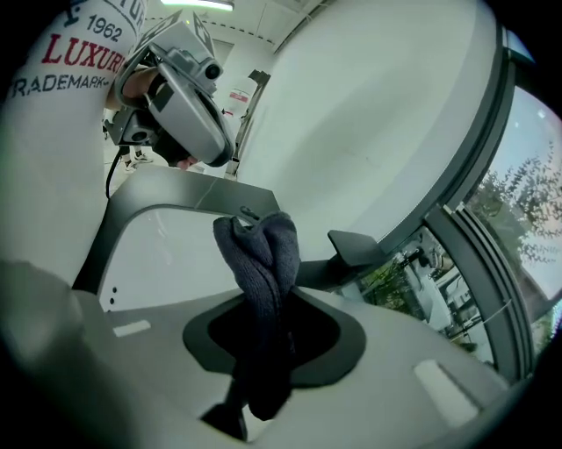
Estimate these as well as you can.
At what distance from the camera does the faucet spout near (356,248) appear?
I'd say 12.3 cm.
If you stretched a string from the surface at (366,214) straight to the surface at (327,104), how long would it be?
approx 41.6 cm
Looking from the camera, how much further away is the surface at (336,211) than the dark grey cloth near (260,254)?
Looks like 19.8 cm.
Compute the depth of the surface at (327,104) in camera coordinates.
The surface at (327,104) sits about 36.3 cm away.
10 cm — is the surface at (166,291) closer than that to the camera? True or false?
false
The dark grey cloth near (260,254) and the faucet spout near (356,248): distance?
They're about 9.8 cm apart.
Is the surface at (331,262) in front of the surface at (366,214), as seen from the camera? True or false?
true
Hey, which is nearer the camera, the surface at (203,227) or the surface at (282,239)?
Pretty sure it's the surface at (282,239).
